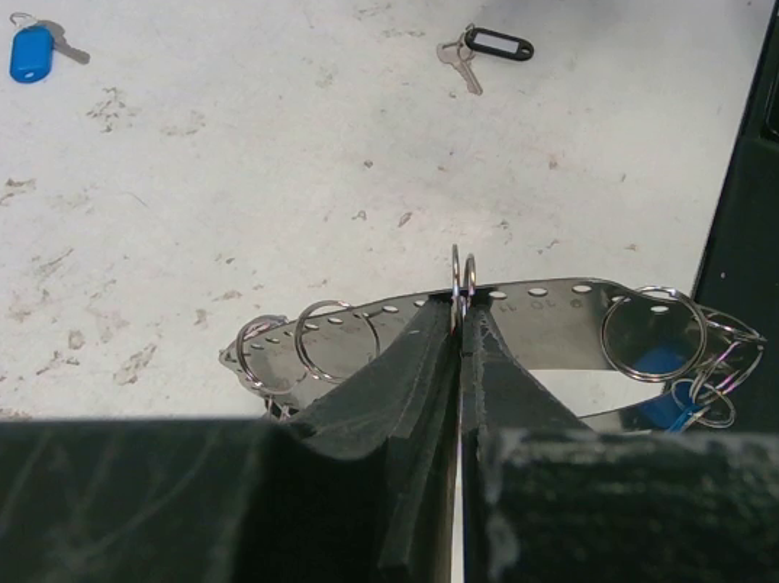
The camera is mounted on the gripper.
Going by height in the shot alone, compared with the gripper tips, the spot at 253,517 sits lower.
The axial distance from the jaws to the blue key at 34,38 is 263 mm.
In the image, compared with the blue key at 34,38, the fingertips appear lower.
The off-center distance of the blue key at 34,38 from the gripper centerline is 280 mm left.
